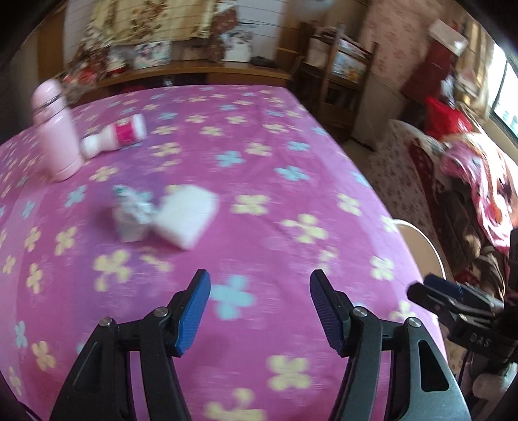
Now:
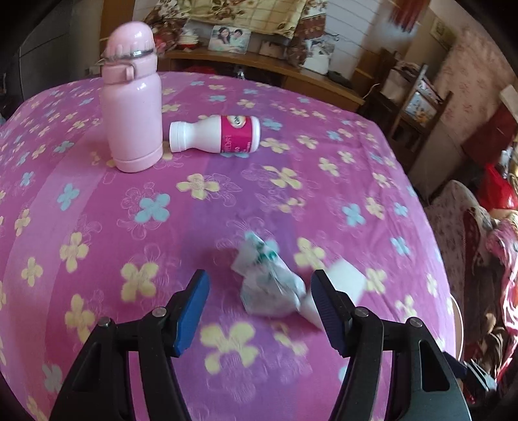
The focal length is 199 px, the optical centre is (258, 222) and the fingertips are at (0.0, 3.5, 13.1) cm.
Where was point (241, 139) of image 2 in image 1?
[127, 133]
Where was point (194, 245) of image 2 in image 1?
[95, 209]
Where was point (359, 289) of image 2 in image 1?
[208, 207]
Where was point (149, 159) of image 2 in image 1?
[72, 168]
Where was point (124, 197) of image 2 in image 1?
[60, 195]
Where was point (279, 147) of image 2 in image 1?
[168, 130]
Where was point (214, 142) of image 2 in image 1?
[111, 143]
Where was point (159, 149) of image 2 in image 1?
[79, 159]
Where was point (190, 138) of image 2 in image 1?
[95, 145]
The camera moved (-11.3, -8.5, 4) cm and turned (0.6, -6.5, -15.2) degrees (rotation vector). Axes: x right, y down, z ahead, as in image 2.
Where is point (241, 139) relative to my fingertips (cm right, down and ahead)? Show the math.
Match in image 1: (127, 133)
Lens distortion: too large to triangulate
Estimated depth ~ 22.0 cm
Right of the camera ~ -2.0 cm
Down from the camera ~ -9.8 cm
Offset = (right, down, depth) - fingertips = (-2.0, -9.8, 22.0) - (0.0, 3.5, 13.1) = (-2.0, -13.3, 8.9) cm
Between the fingers? no
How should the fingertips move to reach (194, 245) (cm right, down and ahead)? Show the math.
Match in image 1: (95, 209)
Lens distortion: too large to triangulate
Estimated depth ~ 17.1 cm
Right of the camera ~ -5.7 cm
Down from the camera ~ 2.1 cm
Offset = (right, down, depth) - fingertips = (-5.7, 2.1, 17.1) - (0.0, 3.5, 13.1) = (-5.7, -1.4, 4.0) cm
Between the fingers? no
